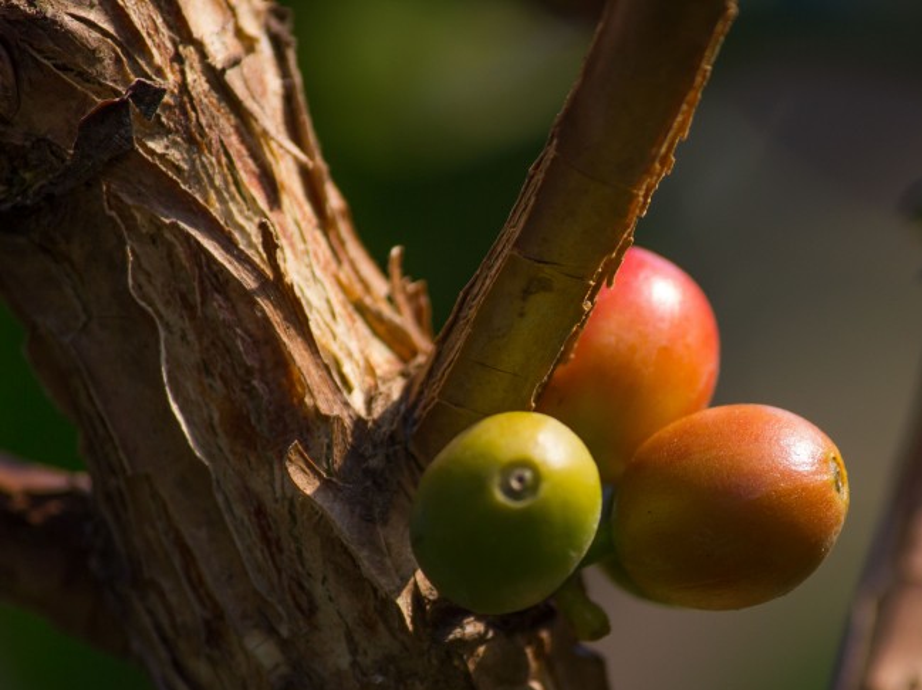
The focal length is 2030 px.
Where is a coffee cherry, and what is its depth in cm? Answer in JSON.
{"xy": [729, 507], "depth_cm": 12.7}
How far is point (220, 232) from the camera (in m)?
0.134
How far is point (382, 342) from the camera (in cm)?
14.2
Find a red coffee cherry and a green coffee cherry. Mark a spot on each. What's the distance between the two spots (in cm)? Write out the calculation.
Red coffee cherry: at (637, 361), depth ≈ 13.5 cm
Green coffee cherry: at (506, 513), depth ≈ 11.9 cm
Difference across the image ≈ 1.2 cm
Depth difference = 13.5 - 11.9 = 1.6 cm
Distance = √(difference across the image² + depth difference²) = √(1.2² + 1.6²) = 2.0 cm
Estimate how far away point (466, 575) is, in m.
0.120
